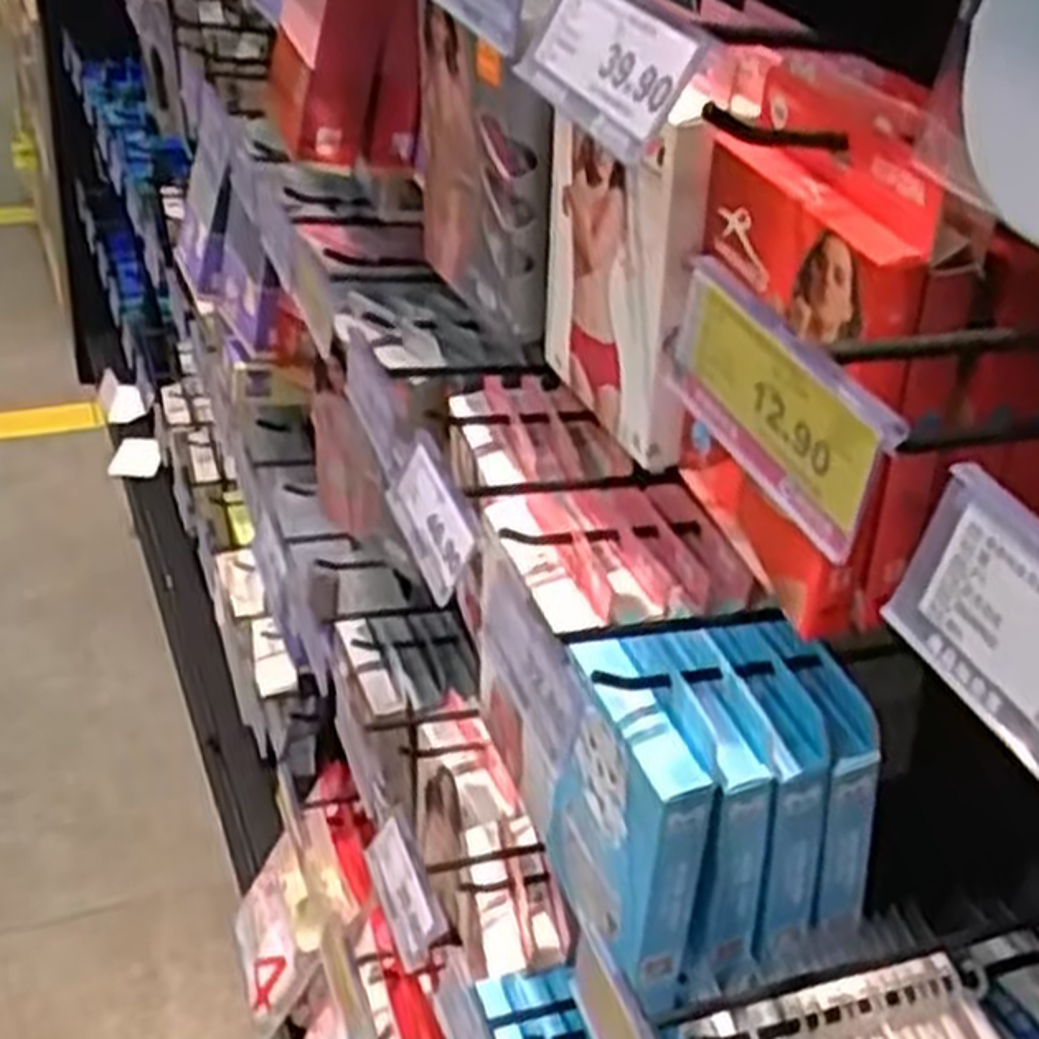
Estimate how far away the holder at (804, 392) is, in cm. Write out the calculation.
Endpoints: (701, 256), (842, 565)
Real size: about 10.0 cm
Size in the image = sqrt((842 - 701)^2 + (565 - 256)^2) = 340 px
Focal length: about 1270 px
Depth = focal length * real size / size in the image = 1270 * 10.0 / 340 = 37.4 cm
